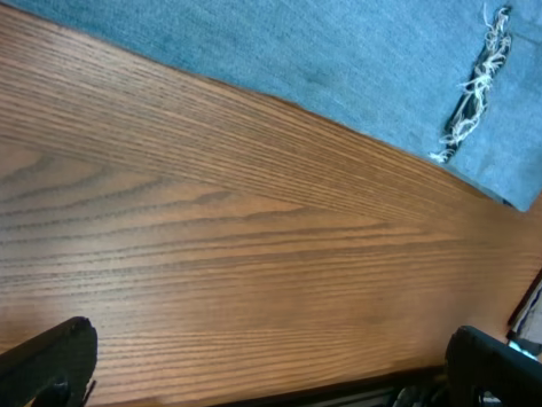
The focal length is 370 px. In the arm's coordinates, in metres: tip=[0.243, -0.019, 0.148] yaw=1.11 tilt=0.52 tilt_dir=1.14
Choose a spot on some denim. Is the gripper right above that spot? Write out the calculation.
Denim: pixel (370, 59)
Where the gripper would land: (138, 161)
Error right in the image ≈ 0.173 m
Error up in the image ≈ 0.055 m
Image right, in the arm's axes = (cos(yaw), sin(yaw)) = (cos(1.11), sin(1.11)) = (0.445, 0.896)
Image up, in the arm's axes = (-sin(yaw), cos(yaw)) = (-0.896, 0.445)
Move = error right × image right + error up × image up = 0.173 × (0.445, 0.896) + 0.055 × (-0.896, 0.445) = (0.028, 0.179) m
Target = tip + move = (0.243, -0.019) + (0.028, 0.179) = (0.271, 0.160) m
Length of the move = √(0.028² + 0.179²) = 0.181 m
Lined up (within 0.02 m)? 0.181 ≥ 0.02, so no
